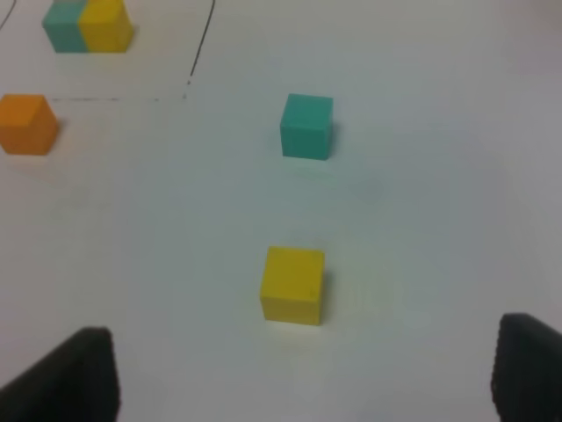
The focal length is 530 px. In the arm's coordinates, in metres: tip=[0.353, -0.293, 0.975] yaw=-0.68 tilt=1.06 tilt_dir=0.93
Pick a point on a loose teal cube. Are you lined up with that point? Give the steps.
Loose teal cube: pixel (306, 126)
Going straight down, the gripper lands: below the image
Gap right in the image: about 0.007 m
Gap up in the image: about 0.255 m
Image right, in the arm's axes = (cos(yaw), sin(yaw)) = (cos(-0.68), sin(-0.68)) = (0.778, -0.629)
Image up, in the arm's axes = (-sin(yaw), cos(yaw)) = (0.629, 0.778)
Move = gap right * image right + gap up * image up = 0.007 * (0.778, -0.629) + 0.255 * (0.629, 0.778) = (0.166, 0.194) m
Goal = tip + move = (0.353, -0.293) + (0.166, 0.194) = (0.519, -0.099) m
Length of the move = sqrt(0.166^2 + 0.194^2) = 0.255 m
Lined up (within 0.02 m)? 0.255 >= 0.02, so no
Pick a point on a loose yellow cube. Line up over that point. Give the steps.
Loose yellow cube: pixel (291, 283)
Going straight down, the gripper lands: below the image
Gap right in the image: about -0.006 m
Gap up in the image: about 0.116 m
Image right, in the arm's axes = (cos(yaw), sin(yaw)) = (cos(-0.68), sin(-0.68)) = (0.778, -0.629)
Image up, in the arm's axes = (-sin(yaw), cos(yaw)) = (0.629, 0.778)
Move = gap right * image right + gap up * image up = -0.006 * (0.778, -0.629) + 0.116 * (0.629, 0.778) = (0.068, 0.094) m
Goal = tip + move = (0.353, -0.293) + (0.068, 0.094) = (0.421, -0.199) m
Length of the move = sqrt(0.068^2 + 0.094^2) = 0.116 m
Lined up already (within 0.02 m)? 0.116 >= 0.02, so no
